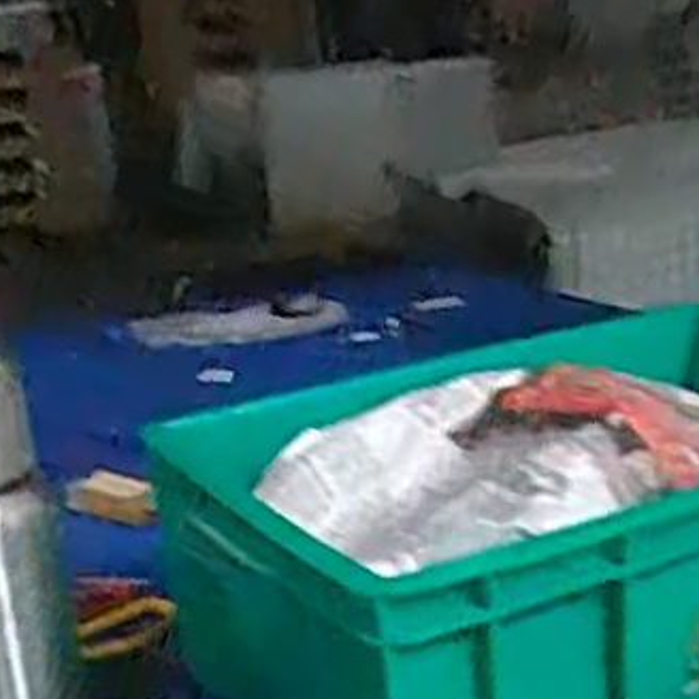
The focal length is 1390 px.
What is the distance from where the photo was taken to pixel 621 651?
0.59 m

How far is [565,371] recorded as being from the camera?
78.4cm

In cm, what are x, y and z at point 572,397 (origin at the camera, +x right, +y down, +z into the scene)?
(12.3, 2.7, 76.2)

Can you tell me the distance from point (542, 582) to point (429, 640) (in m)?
0.05

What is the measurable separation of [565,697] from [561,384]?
0.766 feet

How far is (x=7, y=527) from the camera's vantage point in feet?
1.82

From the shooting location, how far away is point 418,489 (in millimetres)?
757

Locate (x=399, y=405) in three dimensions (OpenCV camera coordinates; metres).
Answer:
(0.029, 0.033, 0.798)

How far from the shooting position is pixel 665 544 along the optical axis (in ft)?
1.91

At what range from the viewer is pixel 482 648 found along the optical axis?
0.56 metres

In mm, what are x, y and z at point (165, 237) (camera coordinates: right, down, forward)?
(-137, -82, 1056)

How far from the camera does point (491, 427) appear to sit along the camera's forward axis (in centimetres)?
77.3

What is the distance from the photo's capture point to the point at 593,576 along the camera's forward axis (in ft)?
1.88

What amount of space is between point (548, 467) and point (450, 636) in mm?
129

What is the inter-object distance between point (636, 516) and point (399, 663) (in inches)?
4.65

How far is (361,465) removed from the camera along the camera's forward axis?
772 mm

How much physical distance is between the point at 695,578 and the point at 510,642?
0.311 feet

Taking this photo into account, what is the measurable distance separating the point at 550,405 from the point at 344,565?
0.809ft
